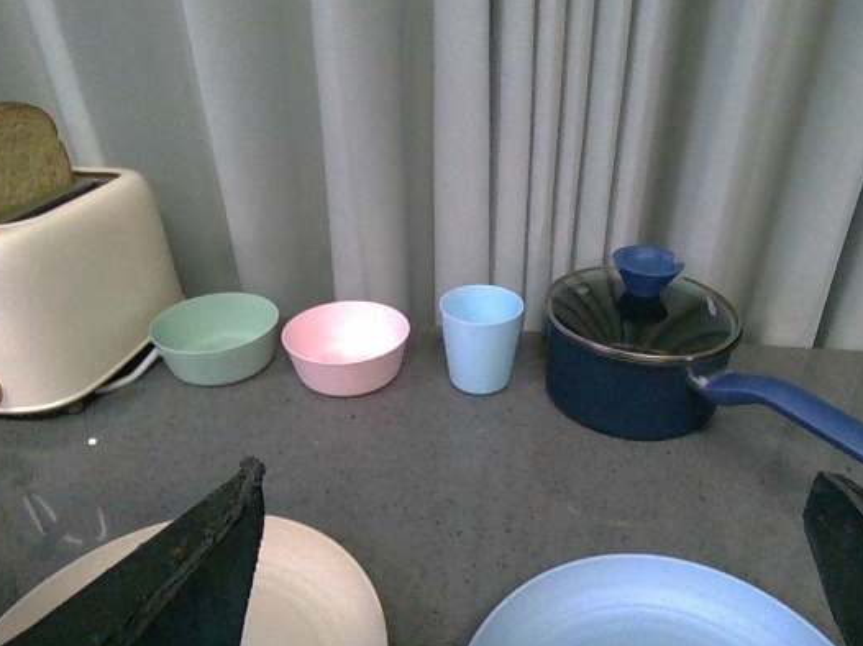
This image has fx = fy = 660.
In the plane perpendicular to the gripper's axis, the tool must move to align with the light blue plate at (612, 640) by 7.1 cm to the right and 26.8 cm down.
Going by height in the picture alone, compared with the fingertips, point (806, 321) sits higher.
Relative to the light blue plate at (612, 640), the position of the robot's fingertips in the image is higher.
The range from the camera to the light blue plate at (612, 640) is 37.7 cm.
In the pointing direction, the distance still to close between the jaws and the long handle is 25.7 cm.
